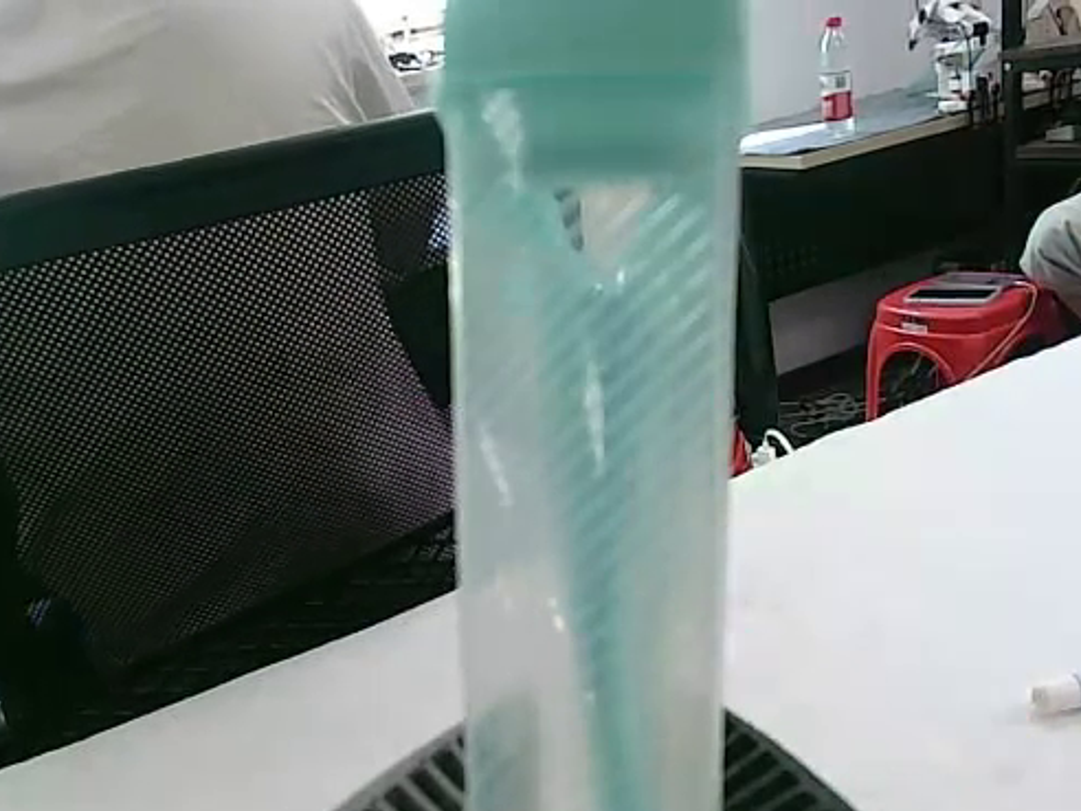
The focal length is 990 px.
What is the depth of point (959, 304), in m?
2.001
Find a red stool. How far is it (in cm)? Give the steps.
Pixel: (948, 328)
Edge pixels: (868, 361), (1040, 290)
Size in pixels = √((1040 - 868)² + (361 - 290)²) = 186 px
Real size ≈ 36.7 cm
Distance = focal length · real size / size in pixels = 990 · 36.7 / 186 = 195.3 cm
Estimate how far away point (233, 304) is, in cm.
65.3
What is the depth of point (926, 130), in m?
2.162
